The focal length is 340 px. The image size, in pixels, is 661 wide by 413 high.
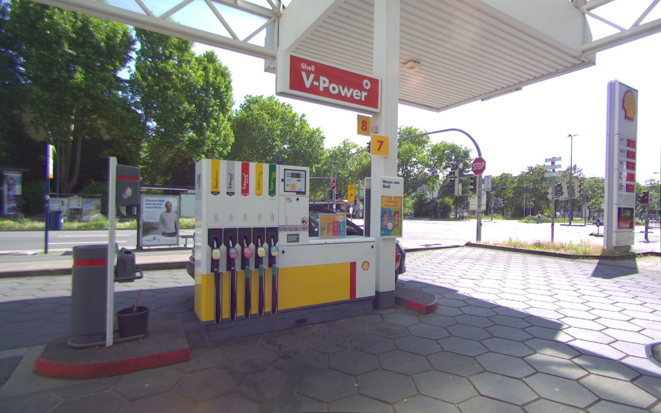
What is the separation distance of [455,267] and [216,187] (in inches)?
268

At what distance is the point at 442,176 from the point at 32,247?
63.1 m

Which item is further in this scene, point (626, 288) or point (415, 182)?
point (415, 182)

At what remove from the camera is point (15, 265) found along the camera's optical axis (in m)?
8.26

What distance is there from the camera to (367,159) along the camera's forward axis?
5.11 m

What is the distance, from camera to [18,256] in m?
9.87

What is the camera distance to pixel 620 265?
9.38 m

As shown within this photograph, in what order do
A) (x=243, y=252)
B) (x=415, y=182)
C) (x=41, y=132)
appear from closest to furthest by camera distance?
(x=243, y=252) → (x=41, y=132) → (x=415, y=182)

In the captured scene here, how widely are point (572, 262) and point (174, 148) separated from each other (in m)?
40.9

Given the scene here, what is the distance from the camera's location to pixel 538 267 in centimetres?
885

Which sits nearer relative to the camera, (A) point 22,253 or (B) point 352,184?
(A) point 22,253

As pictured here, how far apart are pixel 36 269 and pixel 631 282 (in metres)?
12.7

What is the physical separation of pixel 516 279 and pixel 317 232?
500 cm

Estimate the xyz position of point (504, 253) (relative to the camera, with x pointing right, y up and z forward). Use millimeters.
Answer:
(5849, -1453, 11590)

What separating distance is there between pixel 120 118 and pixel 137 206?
84.1ft

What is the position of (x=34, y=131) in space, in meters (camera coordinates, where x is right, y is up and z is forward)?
(-26.46, 6.62, 30.07)

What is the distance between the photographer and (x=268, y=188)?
13.1ft

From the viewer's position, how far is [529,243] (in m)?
12.5

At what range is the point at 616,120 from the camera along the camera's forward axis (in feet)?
40.4

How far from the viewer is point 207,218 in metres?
3.63

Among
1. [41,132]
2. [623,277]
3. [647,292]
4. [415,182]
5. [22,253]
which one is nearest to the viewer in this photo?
[647,292]

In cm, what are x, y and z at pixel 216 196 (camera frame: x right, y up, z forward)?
(-126, 13, 366)

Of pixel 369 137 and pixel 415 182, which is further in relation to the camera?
pixel 415 182
